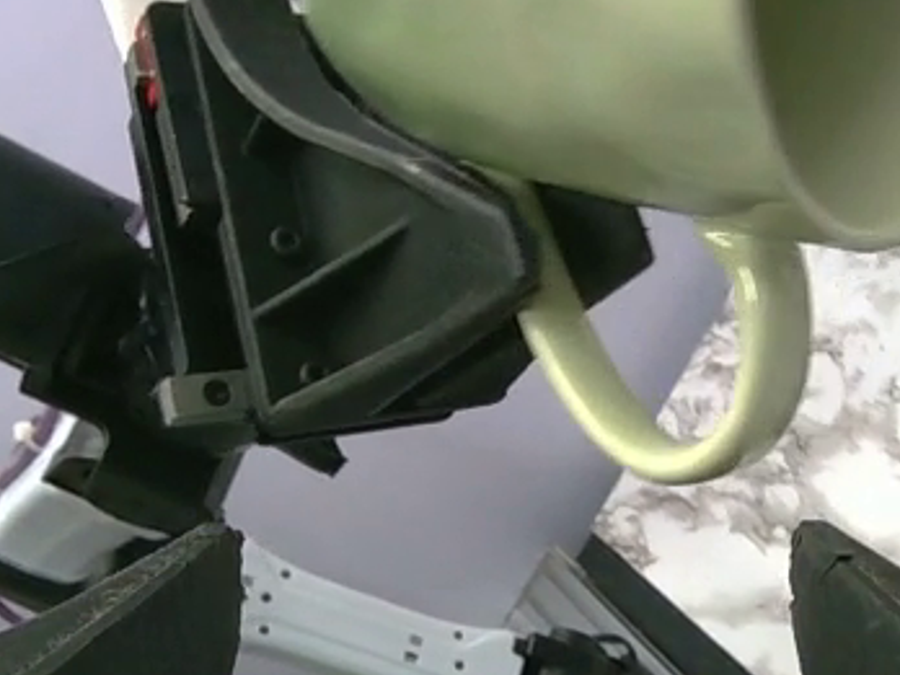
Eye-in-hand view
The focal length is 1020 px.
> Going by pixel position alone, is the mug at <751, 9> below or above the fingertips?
above
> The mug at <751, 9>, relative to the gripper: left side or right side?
right
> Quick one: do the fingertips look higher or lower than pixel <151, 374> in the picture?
lower
